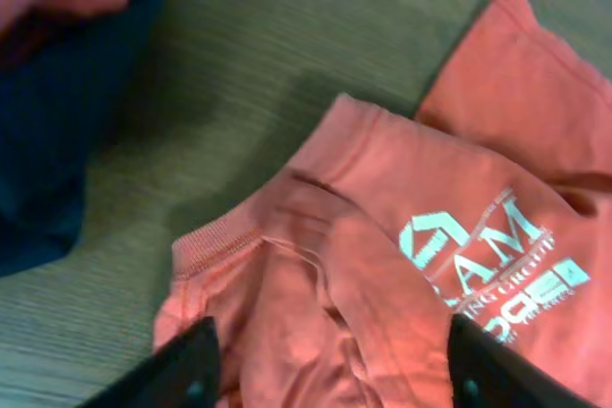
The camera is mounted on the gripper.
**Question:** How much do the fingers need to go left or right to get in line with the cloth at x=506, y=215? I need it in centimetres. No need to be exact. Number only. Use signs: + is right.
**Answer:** +9

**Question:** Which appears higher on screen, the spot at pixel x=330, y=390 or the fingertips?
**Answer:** the fingertips

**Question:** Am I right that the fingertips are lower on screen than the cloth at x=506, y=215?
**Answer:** yes

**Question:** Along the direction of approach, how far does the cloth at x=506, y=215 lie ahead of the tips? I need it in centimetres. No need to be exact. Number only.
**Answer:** 10

